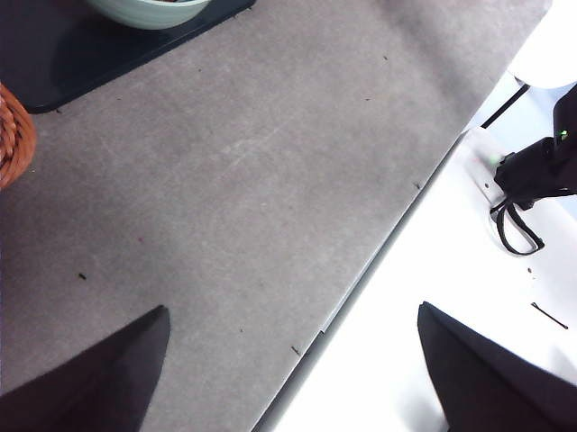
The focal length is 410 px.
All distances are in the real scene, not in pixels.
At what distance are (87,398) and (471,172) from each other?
475 millimetres

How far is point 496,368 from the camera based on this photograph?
0.082m

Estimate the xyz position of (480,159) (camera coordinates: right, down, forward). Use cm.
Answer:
(22.3, -6.9, 49.4)

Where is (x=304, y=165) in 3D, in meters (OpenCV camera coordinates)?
(0.008, -0.048, 0.376)

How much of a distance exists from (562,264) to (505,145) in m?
0.161

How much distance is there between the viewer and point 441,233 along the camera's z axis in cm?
42.4

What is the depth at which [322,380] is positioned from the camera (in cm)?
31.6

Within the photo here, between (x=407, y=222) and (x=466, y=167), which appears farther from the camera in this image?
(x=466, y=167)

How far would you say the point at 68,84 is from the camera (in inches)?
11.86

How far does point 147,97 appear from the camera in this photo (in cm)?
32.9

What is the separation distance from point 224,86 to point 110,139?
0.112m

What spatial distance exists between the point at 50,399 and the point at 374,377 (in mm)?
300

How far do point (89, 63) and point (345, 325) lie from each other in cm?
28.9

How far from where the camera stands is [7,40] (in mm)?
292

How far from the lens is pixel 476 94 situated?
0.537 metres

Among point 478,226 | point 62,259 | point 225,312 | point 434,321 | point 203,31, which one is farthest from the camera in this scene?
point 478,226

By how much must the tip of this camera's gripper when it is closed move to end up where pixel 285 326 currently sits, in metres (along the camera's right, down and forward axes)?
(-0.009, 0.056, 0.194)

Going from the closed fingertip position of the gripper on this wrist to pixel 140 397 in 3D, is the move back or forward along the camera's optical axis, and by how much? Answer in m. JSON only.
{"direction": "back", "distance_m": 0.020}

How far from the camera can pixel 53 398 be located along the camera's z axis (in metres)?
0.075

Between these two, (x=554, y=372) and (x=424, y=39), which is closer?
(x=554, y=372)

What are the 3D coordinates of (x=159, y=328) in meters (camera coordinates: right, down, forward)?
(-0.037, 0.031, 0.113)

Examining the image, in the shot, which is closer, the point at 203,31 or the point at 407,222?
the point at 203,31

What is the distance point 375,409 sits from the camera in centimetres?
32.6

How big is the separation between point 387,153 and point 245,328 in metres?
0.237

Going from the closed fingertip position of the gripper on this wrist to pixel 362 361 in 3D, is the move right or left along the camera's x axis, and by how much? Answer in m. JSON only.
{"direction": "right", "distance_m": 0.054}

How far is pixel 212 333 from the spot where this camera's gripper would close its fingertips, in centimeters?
18.7

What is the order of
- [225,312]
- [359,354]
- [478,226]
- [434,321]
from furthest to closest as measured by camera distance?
1. [478,226]
2. [359,354]
3. [225,312]
4. [434,321]
